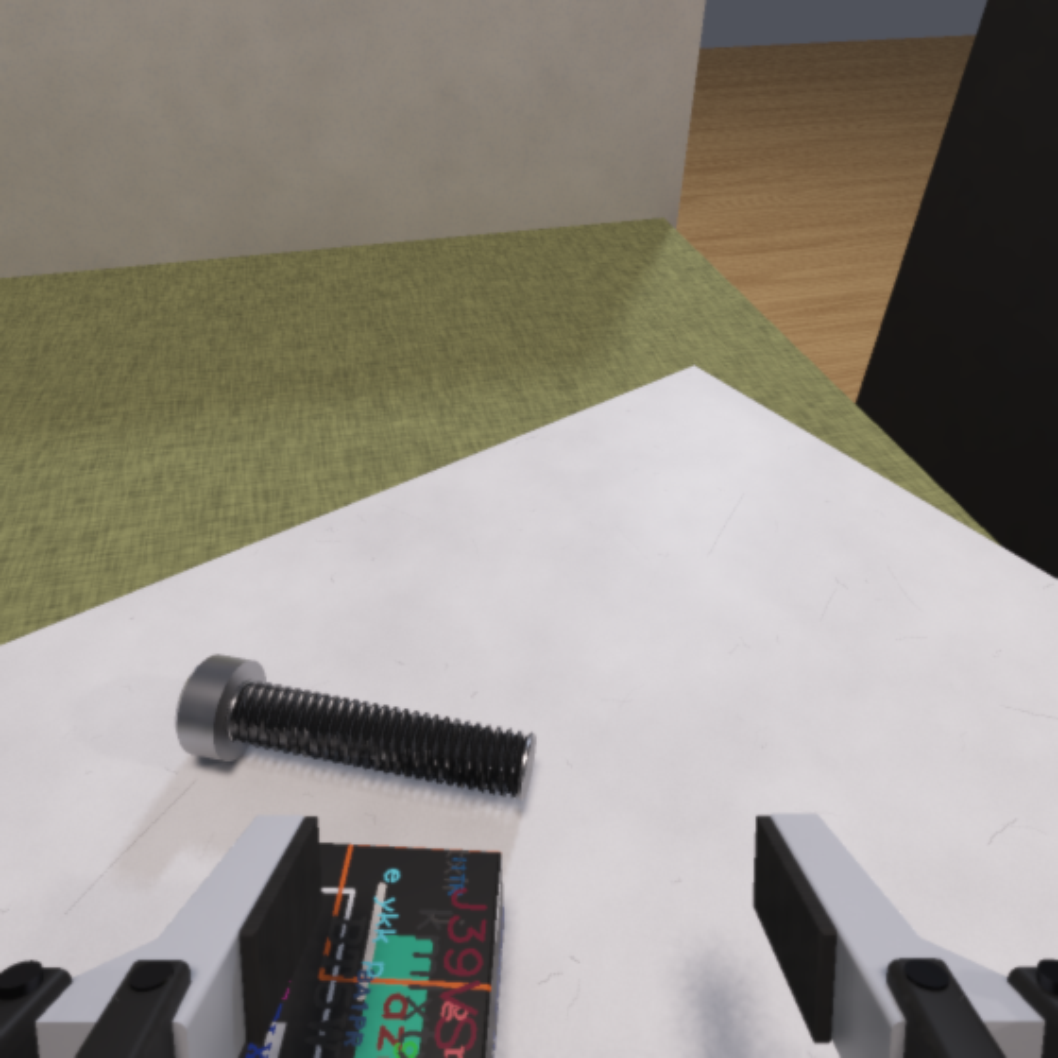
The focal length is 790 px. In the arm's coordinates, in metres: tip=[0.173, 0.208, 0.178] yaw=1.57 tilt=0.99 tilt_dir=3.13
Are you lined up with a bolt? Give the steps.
Bolt: pixel (342, 730)
Going straight down, the gripper lands at: (532, 1033)
Error right in the picture ≈ -0.056 m
Error up in the picture ≈ 0.070 m
Picture right, in the arm's axes = (cos(yaw), sin(yaw)) = (cos(1.57), sin(1.57)) = (0.001, 1.000)
Picture up, in the arm's axes = (-sin(yaw), cos(yaw)) = (-1.000, 0.001)
Move = error right × picture right + error up × picture up = -0.056 × (0.001, 1.000) + 0.070 × (-1.000, 0.001) = (-0.070, -0.056) m
Goal = tip + move = (0.173, 0.208) + (-0.070, -0.056) = (0.103, 0.152) m
Length of the move = √((-0.070)² + (-0.056)²) = 0.090 m
Lined up (within 0.02 m)? 0.090 ≥ 0.02, so no
